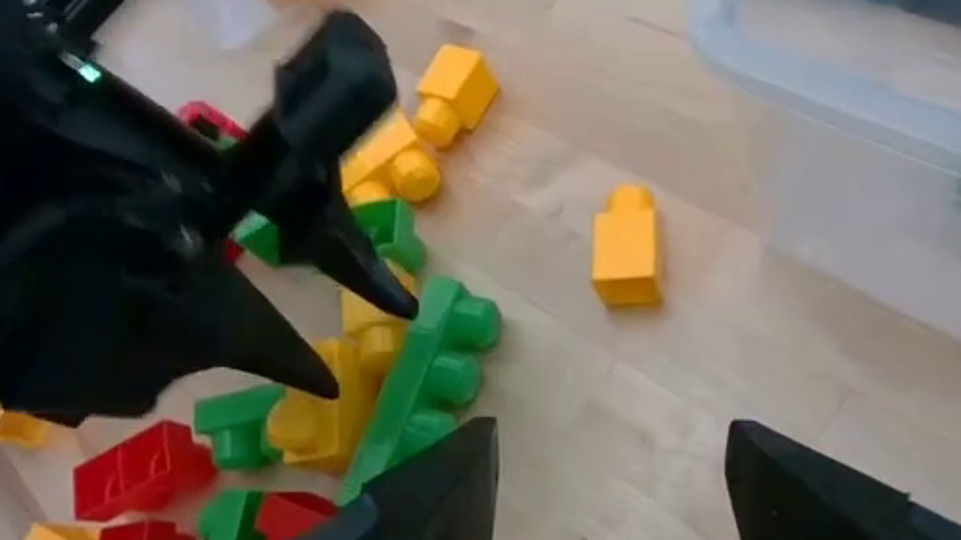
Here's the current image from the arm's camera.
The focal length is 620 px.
(1) So, is the small yellow block at (627, 223) more than 0.4 in away from the straight line the gripper's pointing along? (Y/N)
Solution: Y.
(2) To line up sideways with the green block at (431, 385), should the gripper move to the left or to the right?
Solution: Left.
(3) do the fingertips overshoot the green block at (431, 385) when the gripper goes 3.3 in forward? (Y/N)
Solution: N.
